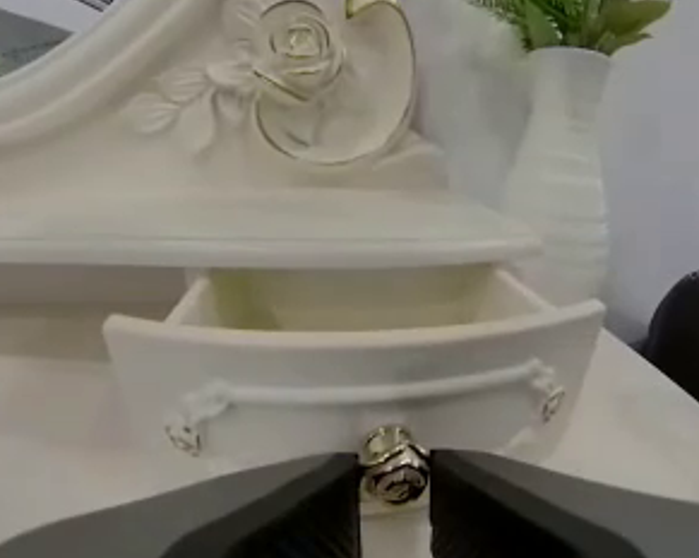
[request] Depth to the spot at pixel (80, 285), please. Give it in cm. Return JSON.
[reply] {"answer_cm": 25.8}
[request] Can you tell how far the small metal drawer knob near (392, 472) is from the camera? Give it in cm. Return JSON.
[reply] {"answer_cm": 10.0}
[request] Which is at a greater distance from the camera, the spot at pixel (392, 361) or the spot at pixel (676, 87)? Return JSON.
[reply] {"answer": "spot at pixel (676, 87)"}
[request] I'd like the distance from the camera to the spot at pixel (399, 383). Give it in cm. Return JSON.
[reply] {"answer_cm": 10.7}
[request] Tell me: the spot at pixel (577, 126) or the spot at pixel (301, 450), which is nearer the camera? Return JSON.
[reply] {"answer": "spot at pixel (301, 450)"}
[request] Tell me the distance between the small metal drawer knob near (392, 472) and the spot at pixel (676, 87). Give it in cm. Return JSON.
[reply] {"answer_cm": 49.9}
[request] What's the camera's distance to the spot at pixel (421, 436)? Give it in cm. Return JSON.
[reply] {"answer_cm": 11.2}
